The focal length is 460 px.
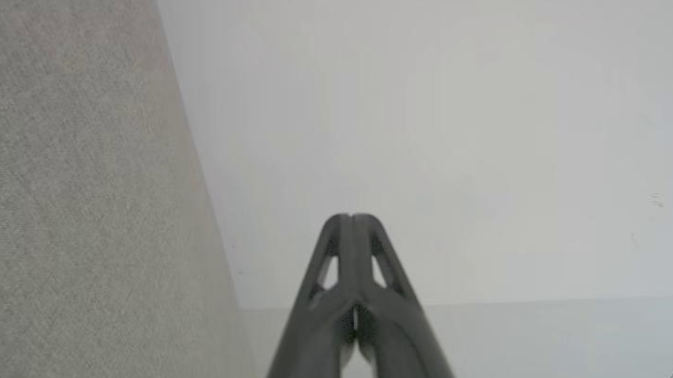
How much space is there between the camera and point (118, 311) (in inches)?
11.05

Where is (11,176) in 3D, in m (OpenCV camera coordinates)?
(-0.137, -0.005, 0.195)

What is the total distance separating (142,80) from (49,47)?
0.102m

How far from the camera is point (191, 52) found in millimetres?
570

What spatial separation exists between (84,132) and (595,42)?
1.690 feet

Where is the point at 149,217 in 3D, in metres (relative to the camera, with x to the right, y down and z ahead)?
(-0.130, 0.019, 0.326)

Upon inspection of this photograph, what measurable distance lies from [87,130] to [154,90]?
0.100 m

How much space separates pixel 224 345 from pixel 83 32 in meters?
0.368

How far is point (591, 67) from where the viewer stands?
20.29 inches

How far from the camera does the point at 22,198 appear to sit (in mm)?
201

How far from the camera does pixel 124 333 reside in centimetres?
28.5

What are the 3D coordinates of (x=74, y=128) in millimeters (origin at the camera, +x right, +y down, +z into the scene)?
(-136, -32, 239)

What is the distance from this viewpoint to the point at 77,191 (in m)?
0.239

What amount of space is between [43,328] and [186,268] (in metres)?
0.184

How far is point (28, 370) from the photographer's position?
20.6 cm

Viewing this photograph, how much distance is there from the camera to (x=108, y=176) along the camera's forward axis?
27.1 cm

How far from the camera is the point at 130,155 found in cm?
30.0

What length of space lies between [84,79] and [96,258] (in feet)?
0.322
